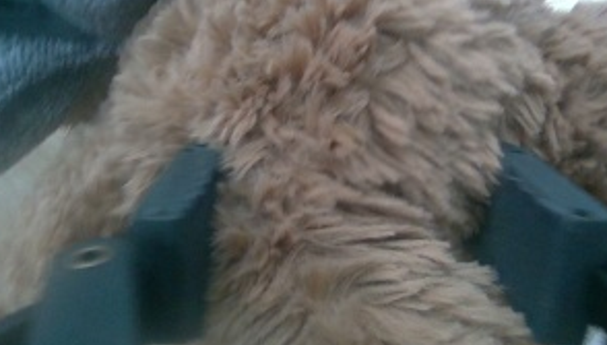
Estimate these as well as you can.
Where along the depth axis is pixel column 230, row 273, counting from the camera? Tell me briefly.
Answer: 3.2 inches from the camera.
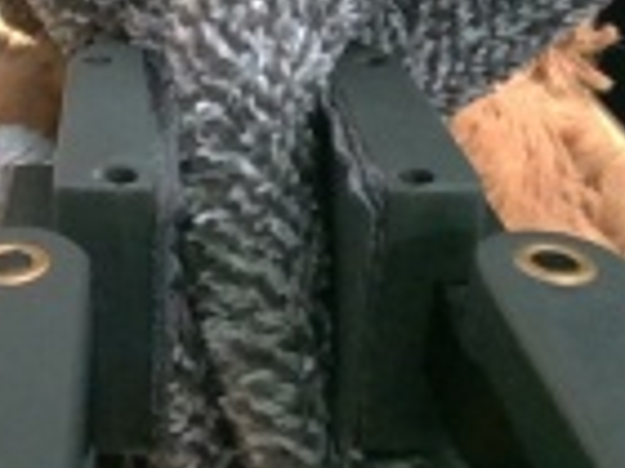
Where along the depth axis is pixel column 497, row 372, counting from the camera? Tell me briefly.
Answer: 3.0 inches from the camera.
